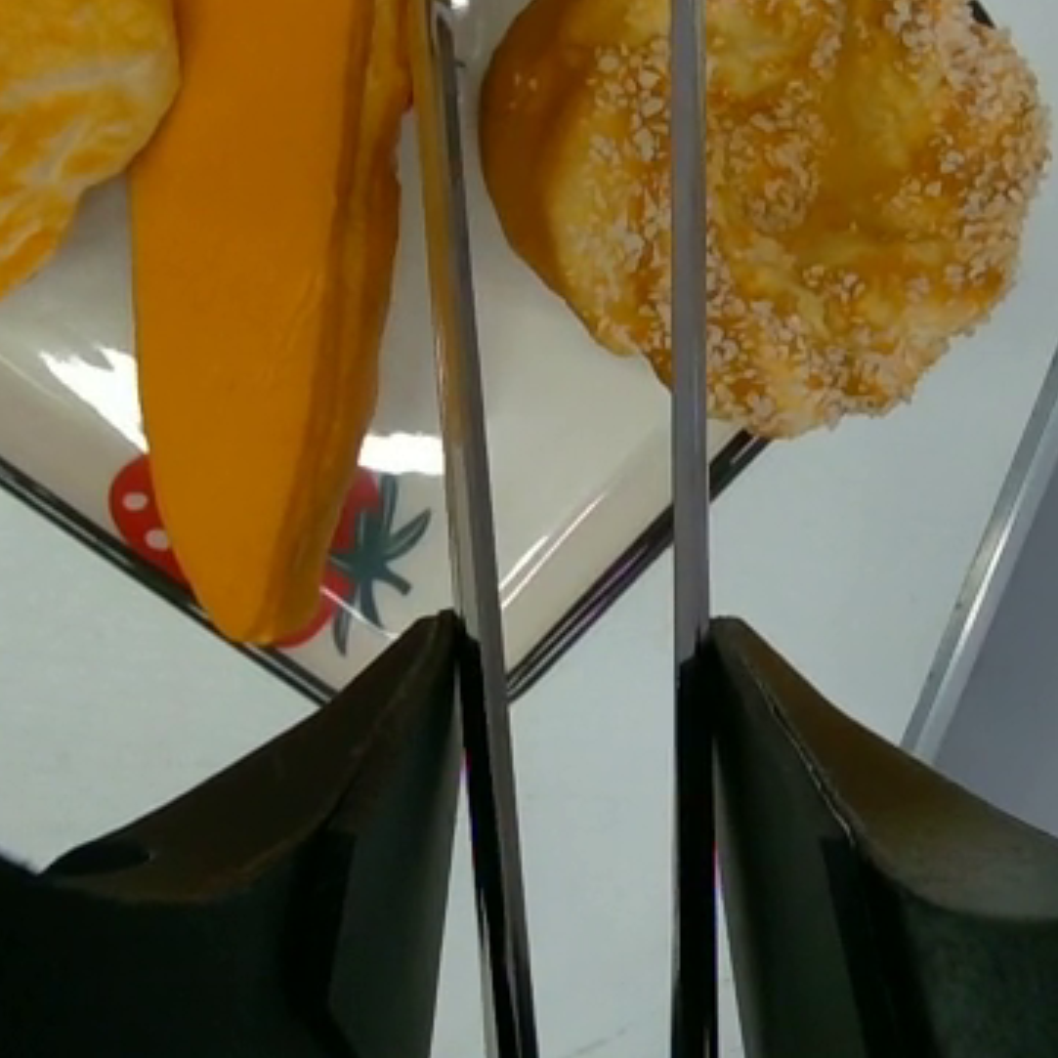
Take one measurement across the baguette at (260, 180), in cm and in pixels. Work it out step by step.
Actual size ≈ 5.9 cm
Edge pixels: (133, 182), (397, 179)
Size in pixels = √((397 - 133)² + (182 - 179)²) = 264 px
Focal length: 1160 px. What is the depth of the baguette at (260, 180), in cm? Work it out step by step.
Depth = focal length × actual size / size in pixels = 1160 × 5.9 / 264 = 25.9 cm
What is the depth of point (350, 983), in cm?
7.2
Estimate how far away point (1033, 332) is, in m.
0.363
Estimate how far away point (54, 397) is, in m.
0.298
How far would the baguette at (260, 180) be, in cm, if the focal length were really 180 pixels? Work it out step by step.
Depth = focal length × actual size / size in pixels = 180 × 5.9 / 264 = 4.0 cm
